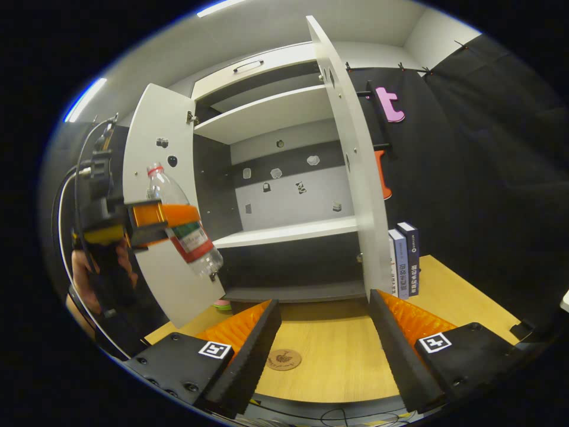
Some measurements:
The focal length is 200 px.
In camera coordinates, the point at <224, 115> has a depth of 52 centimetres.
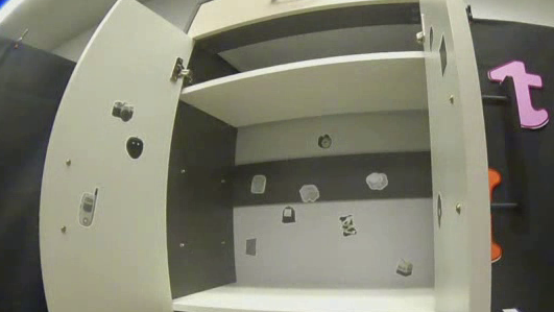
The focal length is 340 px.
In camera coordinates, the point at <372, 272> has a depth of 66 centimetres.
